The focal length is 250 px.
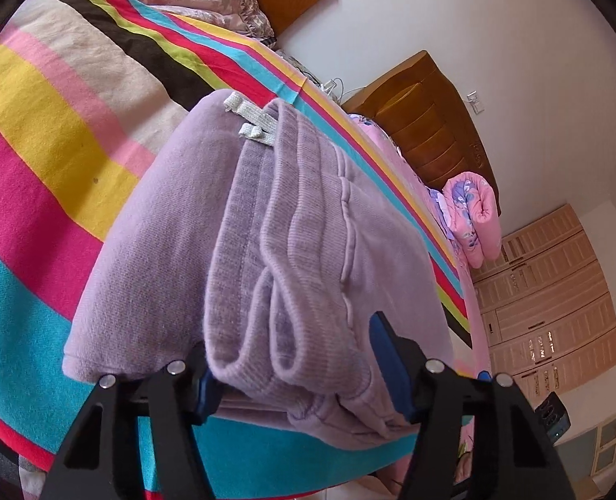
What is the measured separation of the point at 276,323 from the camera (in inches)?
3.57

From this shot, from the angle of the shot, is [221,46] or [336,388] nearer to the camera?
[336,388]

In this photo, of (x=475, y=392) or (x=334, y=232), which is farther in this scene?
(x=334, y=232)

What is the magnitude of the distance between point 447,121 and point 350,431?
1.836 m

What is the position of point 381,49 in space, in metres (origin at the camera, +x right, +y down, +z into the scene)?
(0.441, -1.209, 1.131)

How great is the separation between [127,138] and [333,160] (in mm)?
138

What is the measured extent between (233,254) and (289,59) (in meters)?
1.475

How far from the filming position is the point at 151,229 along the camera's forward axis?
9.3 cm

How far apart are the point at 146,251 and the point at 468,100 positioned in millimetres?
2030

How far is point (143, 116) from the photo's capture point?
0.120 m

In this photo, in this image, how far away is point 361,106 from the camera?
52.73 inches

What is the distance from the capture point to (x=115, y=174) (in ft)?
0.332

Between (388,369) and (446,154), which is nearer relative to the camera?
(388,369)

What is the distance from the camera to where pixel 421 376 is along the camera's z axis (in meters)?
0.071

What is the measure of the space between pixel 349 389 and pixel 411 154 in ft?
5.762

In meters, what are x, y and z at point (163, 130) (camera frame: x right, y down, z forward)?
(-0.092, -0.076, 0.130)

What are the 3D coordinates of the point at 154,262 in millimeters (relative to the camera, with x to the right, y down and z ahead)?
(-62, 5, 90)

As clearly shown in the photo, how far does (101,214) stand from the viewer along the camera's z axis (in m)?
0.092

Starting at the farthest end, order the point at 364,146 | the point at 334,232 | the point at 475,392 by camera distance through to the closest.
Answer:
the point at 364,146 > the point at 334,232 > the point at 475,392

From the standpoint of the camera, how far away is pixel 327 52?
3.885ft

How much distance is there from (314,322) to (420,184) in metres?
1.655

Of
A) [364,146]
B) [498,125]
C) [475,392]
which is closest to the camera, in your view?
[475,392]

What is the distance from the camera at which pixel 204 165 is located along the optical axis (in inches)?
4.61
